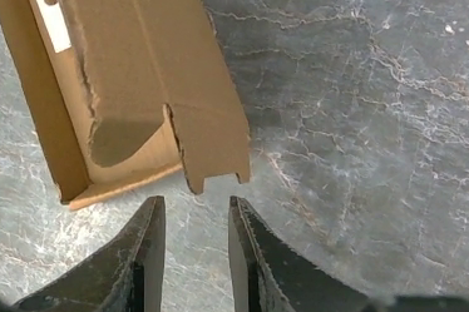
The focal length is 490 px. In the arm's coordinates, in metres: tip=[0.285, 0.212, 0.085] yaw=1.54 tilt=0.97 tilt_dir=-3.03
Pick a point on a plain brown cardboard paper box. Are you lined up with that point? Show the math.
Plain brown cardboard paper box: pixel (136, 104)
Going straight down, the gripper lands at: (228, 200)
Gap right in the image ≈ -0.007 m
Gap up in the image ≈ 0.027 m
Image right, in the arm's axes = (cos(yaw), sin(yaw)) = (cos(1.54), sin(1.54)) = (0.031, 1.000)
Image up, in the arm's axes = (-sin(yaw), cos(yaw)) = (-1.000, 0.031)
Move = gap right × image right + gap up × image up = -0.007 × (0.031, 1.000) + 0.027 × (-1.000, 0.031) = (-0.027, -0.006) m
Goal = tip + move = (0.285, 0.212) + (-0.027, -0.006) = (0.258, 0.206) m
Length of the move = √((-0.027)² + (-0.006)²) = 0.028 m
Lined up (within 0.02 m)? 0.028 ≥ 0.02, so no
